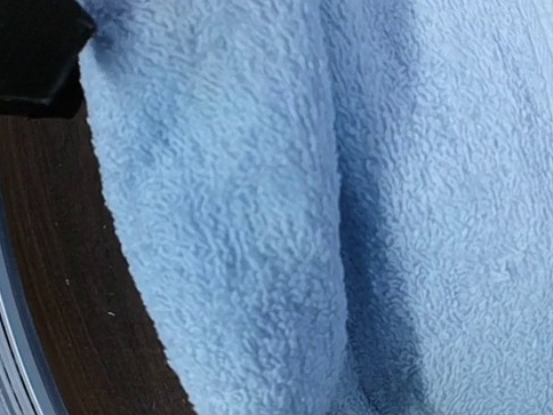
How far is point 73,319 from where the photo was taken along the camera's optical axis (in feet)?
0.547

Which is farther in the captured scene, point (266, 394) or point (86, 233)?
point (86, 233)

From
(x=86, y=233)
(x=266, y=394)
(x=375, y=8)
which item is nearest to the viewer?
(x=266, y=394)

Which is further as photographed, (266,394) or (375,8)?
(375,8)

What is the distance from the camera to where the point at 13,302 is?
21.3 cm

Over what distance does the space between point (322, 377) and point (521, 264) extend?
0.059 meters

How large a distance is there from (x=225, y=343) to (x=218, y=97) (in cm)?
5.3

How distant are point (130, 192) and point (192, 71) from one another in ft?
0.106

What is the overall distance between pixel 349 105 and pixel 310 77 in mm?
19

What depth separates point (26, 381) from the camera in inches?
8.14

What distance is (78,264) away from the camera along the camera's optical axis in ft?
0.521

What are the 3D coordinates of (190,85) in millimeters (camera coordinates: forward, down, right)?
(85, -28, -20)

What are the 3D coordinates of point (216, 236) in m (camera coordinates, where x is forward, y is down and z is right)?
(0.082, 0.006, -0.013)

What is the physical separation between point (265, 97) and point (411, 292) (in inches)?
2.52

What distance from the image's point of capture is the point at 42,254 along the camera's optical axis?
0.174 metres

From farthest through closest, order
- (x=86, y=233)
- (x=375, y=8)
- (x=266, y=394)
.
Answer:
(x=86, y=233) → (x=375, y=8) → (x=266, y=394)

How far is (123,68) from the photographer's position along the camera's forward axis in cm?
8.6

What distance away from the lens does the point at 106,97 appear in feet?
0.288

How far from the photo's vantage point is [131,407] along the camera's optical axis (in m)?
0.155

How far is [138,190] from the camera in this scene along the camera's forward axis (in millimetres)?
88

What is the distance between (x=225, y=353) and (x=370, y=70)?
79 millimetres

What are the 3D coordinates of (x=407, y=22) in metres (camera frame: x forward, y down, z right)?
(0.093, -0.050, 0.036)

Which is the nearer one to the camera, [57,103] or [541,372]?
[541,372]
